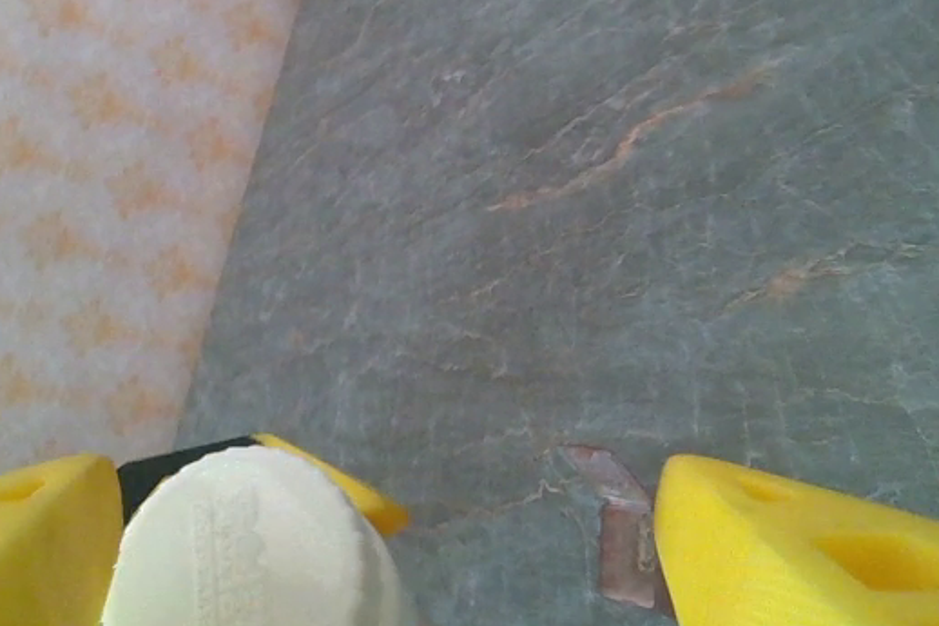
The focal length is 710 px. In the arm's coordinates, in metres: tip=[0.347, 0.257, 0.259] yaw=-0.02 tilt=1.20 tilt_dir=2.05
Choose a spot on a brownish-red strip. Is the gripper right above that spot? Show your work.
Brownish-red strip: at (624, 527)
Where the gripper would land: right of the picture
Offset right in the picture ~ -0.109 m
Offset up in the picture ~ 0.018 m
Picture right, in the arm's axes = (cos(yaw), sin(yaw)) = (cos(-0.02), sin(-0.02)) = (1.000, -0.020)
Picture up, in the arm's axes = (-sin(yaw), cos(yaw)) = (0.020, 1.000)
Move = offset right * picture right + offset up * picture up = -0.109 * (1.000, -0.020) + 0.018 * (0.020, 1.000) = (-0.109, 0.020) m
Target = tip + move = (0.347, 0.257) + (-0.109, 0.020) = (0.238, 0.277) m
Distance to move = sqrt((-0.109)**2 + 0.020**2) = 0.111 m
Lined up (within 0.02 m)? 0.111 >= 0.02, so no
